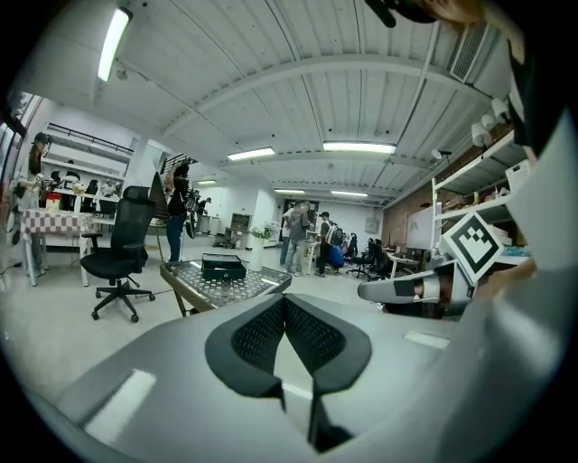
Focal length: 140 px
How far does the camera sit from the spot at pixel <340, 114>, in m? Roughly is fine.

Close to 1.69 m.

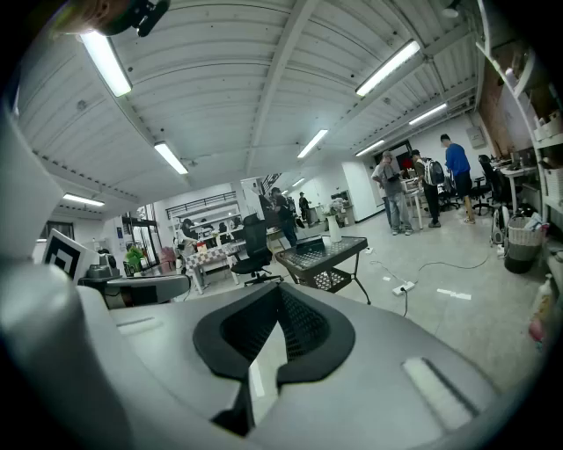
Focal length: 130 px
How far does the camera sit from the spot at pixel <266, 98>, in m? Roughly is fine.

Close to 1.54 m.

